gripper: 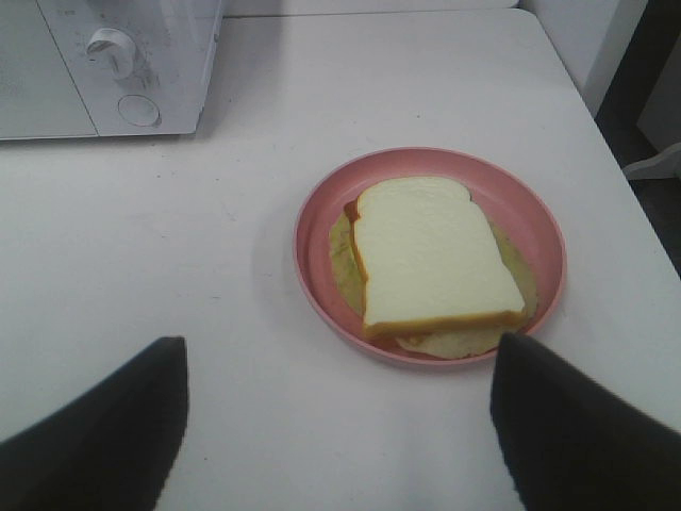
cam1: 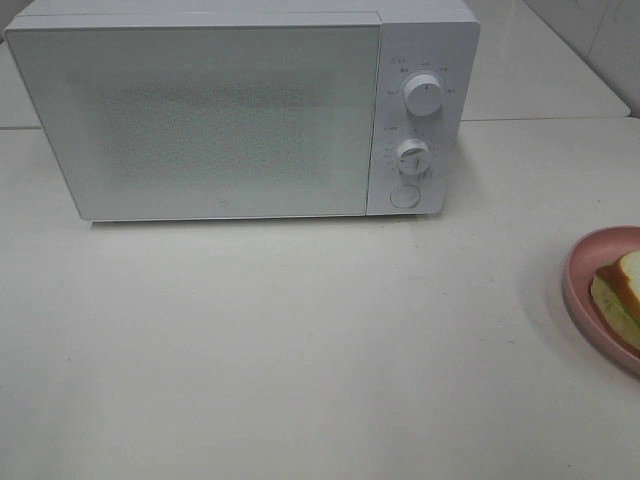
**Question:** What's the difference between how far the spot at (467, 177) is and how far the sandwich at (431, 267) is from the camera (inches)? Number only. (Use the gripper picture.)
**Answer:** 3.9

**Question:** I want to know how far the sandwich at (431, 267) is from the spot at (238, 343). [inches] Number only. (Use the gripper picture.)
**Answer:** 6.0

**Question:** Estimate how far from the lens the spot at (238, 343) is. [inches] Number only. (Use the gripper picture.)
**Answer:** 15.5

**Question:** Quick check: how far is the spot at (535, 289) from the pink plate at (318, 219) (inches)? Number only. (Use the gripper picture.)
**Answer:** 7.0

